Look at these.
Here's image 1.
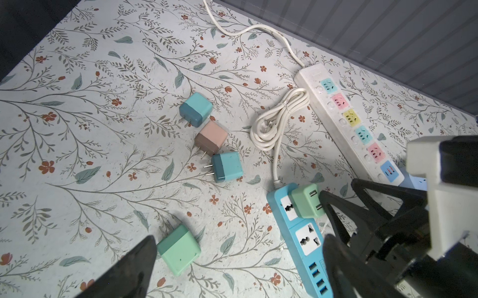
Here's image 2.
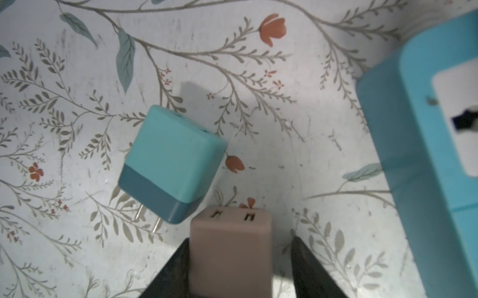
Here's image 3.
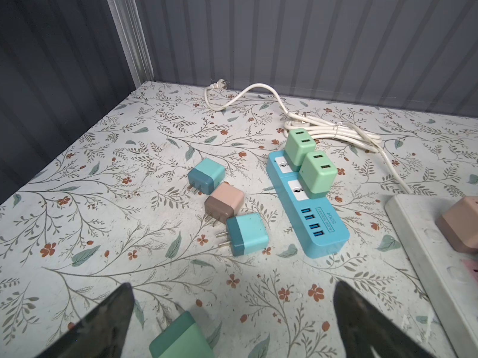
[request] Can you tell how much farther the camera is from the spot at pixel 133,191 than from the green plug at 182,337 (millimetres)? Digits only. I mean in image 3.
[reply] 137
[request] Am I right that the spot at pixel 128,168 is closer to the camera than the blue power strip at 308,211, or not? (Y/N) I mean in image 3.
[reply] N
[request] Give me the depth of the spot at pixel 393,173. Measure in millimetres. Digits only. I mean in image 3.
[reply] 329
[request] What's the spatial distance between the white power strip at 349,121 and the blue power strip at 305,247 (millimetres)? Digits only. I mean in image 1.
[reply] 263
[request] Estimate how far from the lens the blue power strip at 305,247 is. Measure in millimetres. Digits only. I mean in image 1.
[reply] 254
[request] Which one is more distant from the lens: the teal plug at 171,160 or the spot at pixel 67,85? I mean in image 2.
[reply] spot at pixel 67,85
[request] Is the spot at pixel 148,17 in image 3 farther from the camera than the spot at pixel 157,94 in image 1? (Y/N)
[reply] Y
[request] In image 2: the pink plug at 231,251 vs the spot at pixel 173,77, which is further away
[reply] spot at pixel 173,77
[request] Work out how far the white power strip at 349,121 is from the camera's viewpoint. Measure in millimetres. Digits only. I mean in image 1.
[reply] 362
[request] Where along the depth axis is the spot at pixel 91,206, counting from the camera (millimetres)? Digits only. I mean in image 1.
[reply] 233
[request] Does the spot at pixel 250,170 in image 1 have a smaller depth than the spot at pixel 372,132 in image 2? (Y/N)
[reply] N
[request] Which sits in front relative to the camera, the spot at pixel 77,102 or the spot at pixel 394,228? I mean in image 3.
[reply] spot at pixel 394,228
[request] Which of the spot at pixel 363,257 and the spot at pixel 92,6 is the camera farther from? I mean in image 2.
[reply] spot at pixel 92,6
